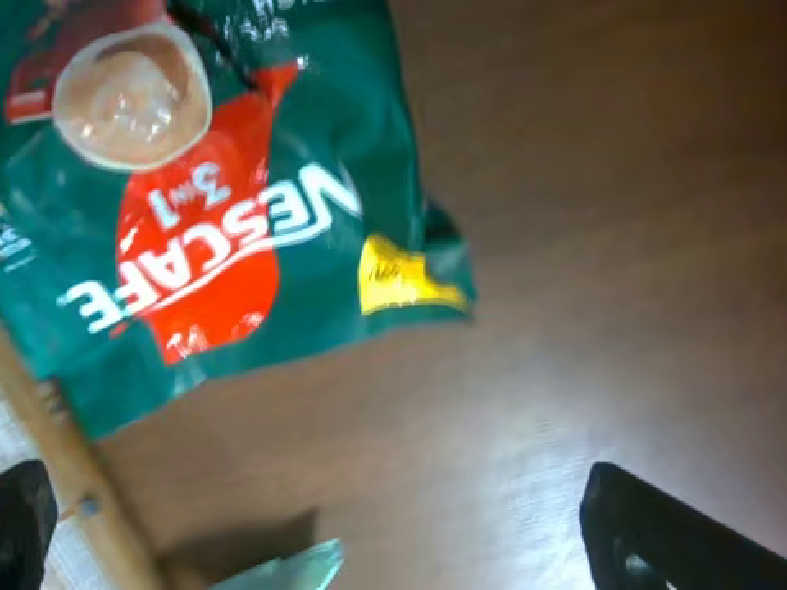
shift to point the fingers at the green coffee bag near (177,195): 0.054 m left, 0.021 m up.
gripper advance to level with the green coffee bag near (177,195): 0.126 m.
